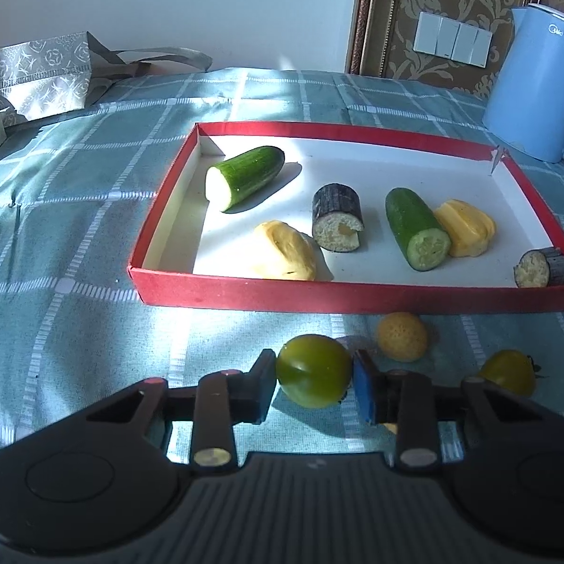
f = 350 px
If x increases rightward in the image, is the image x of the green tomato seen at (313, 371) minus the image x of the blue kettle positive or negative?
negative
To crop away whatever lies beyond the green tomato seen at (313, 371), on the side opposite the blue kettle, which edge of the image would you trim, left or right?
left
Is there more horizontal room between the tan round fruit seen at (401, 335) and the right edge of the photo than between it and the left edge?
no
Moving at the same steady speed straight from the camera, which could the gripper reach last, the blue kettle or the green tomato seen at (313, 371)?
the blue kettle
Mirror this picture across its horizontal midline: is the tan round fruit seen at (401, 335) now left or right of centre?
right
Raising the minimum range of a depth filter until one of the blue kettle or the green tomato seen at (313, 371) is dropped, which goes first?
the green tomato
